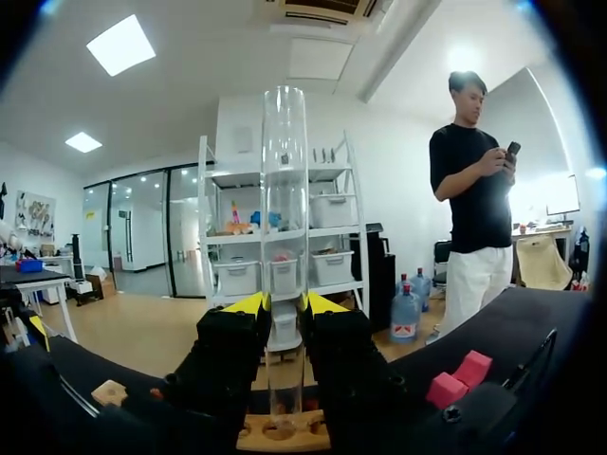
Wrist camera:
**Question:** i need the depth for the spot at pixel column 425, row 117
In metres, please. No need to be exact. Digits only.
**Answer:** 2.1

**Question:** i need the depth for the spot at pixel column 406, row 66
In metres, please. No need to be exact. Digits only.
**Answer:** 1.3

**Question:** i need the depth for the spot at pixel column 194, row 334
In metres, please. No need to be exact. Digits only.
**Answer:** 1.7

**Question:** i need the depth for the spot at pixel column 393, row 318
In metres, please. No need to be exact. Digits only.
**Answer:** 1.3

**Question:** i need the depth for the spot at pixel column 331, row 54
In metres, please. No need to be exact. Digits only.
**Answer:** 1.3

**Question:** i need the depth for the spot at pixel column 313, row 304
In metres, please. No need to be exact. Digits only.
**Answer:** 0.1

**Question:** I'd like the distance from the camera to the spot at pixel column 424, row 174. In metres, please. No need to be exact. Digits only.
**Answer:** 2.0

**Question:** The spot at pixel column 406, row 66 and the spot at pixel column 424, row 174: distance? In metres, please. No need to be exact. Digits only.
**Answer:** 1.3

